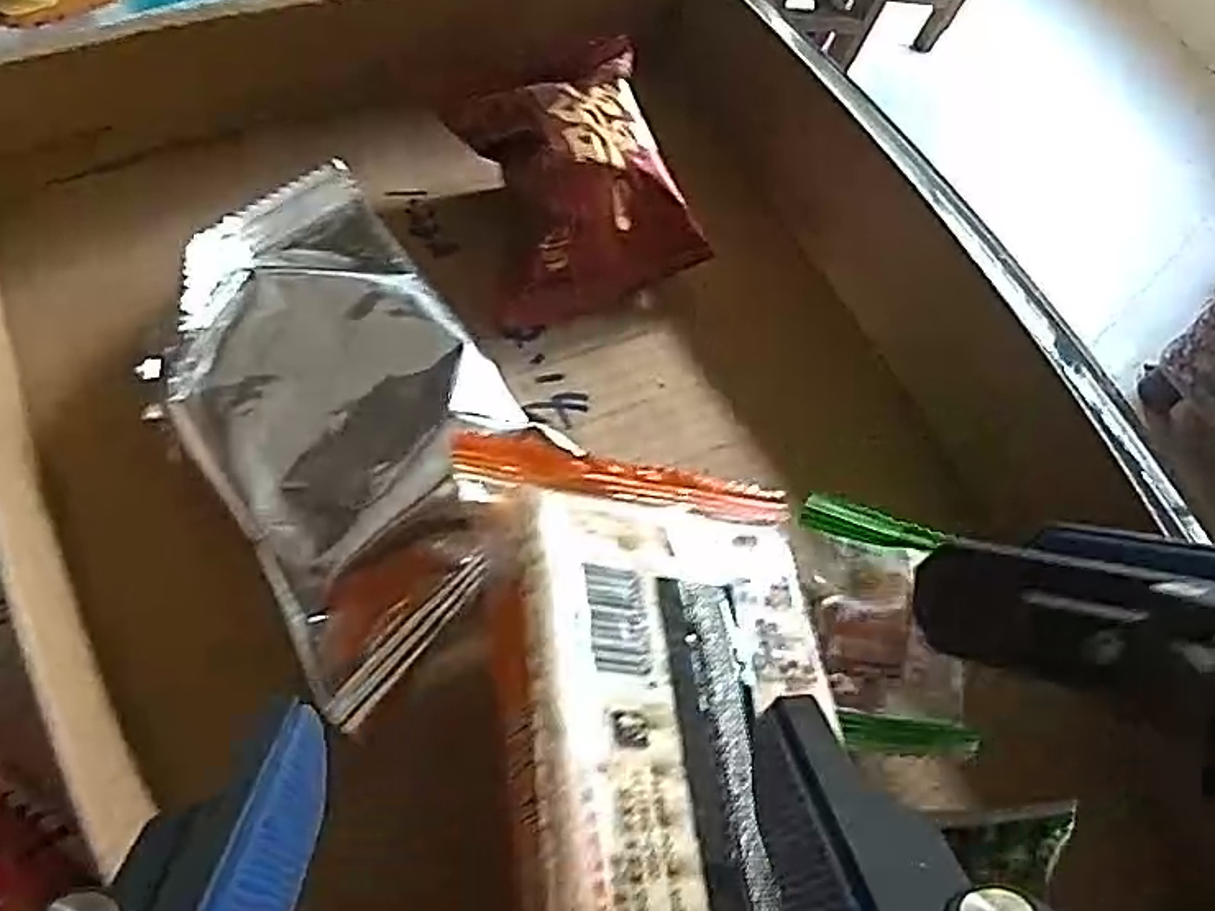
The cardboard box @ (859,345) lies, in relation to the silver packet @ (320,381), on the right side of it in the image.
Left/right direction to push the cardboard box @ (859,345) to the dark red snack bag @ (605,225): left.
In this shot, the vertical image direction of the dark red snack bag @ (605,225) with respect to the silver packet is up.
